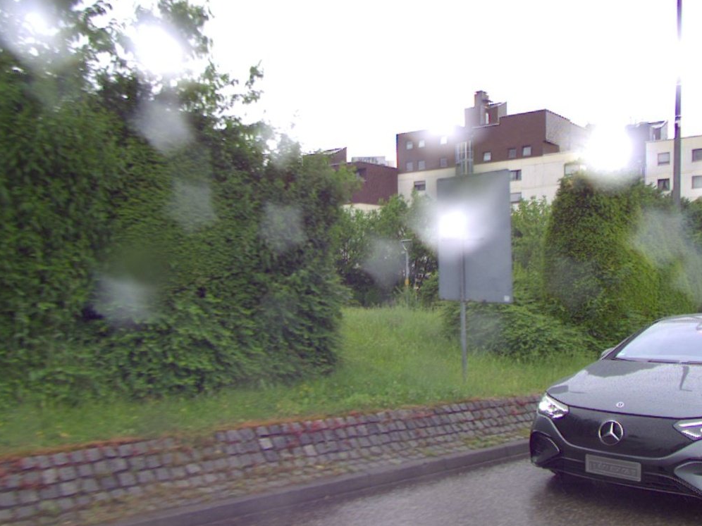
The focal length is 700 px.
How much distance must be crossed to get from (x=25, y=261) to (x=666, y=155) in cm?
8099

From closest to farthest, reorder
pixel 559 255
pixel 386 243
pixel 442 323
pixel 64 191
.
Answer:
pixel 64 191, pixel 559 255, pixel 442 323, pixel 386 243

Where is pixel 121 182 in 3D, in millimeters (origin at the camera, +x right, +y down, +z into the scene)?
(-2389, -810, 7219)

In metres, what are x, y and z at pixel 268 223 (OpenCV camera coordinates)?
(-0.98, -0.44, 8.14)

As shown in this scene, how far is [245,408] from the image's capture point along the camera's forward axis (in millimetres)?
6416

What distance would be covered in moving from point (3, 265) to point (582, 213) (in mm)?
9698

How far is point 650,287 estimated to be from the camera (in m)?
12.8

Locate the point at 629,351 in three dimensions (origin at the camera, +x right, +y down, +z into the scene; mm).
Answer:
(2696, 833, 6913)

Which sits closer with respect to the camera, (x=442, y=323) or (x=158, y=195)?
(x=158, y=195)

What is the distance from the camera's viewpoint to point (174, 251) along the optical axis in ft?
24.0

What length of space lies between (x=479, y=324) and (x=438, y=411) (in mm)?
5293

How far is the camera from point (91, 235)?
6928 millimetres

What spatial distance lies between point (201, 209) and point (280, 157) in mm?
1461

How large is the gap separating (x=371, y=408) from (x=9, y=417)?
131 inches

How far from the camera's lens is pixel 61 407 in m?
5.97

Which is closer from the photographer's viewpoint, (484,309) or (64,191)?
(64,191)

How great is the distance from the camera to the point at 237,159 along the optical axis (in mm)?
8442

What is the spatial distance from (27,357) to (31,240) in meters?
1.06

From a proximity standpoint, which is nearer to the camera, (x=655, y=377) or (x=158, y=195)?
(x=655, y=377)

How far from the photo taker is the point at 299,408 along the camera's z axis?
21.7 feet

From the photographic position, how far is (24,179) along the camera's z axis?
623cm

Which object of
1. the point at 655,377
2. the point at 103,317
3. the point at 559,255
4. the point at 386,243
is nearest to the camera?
the point at 655,377

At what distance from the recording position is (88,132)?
6654mm
